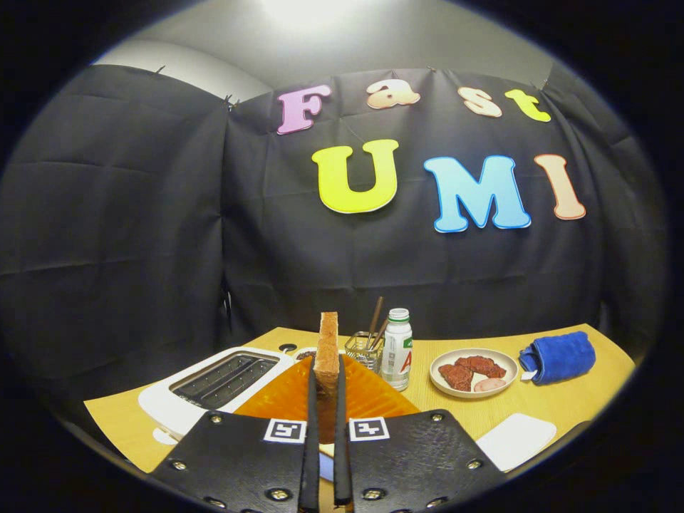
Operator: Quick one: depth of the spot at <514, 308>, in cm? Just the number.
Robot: 60.2
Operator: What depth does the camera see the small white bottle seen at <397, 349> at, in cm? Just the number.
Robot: 36.6
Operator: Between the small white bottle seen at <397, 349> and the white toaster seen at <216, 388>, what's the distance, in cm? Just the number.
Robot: 30.0
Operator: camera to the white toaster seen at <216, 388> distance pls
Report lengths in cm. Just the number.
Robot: 19.2
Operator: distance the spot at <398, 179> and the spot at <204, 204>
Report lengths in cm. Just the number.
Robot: 80.7
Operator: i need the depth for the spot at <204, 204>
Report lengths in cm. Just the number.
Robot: 85.4
